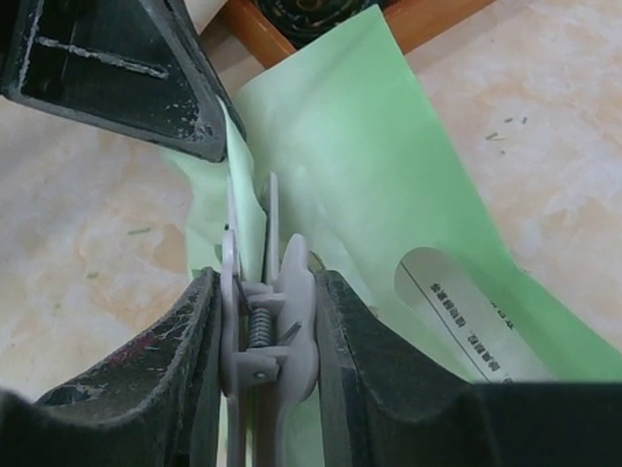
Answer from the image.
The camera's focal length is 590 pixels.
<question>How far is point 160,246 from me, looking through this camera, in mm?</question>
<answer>372 mm</answer>
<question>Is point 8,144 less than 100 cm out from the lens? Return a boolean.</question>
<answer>True</answer>
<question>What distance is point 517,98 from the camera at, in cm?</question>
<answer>40.1 cm</answer>
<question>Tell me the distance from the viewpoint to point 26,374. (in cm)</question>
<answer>34.0 cm</answer>
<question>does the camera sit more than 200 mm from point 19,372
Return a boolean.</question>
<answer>True</answer>
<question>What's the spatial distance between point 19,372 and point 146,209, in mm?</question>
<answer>122 mm</answer>
